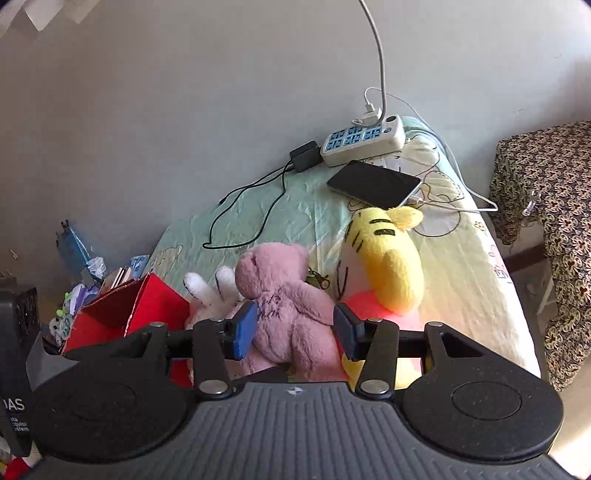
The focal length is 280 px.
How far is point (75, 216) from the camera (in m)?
0.806
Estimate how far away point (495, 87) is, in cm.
43.1
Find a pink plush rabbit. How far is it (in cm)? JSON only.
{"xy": [294, 332], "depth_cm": 19.7}
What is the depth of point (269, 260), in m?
0.225
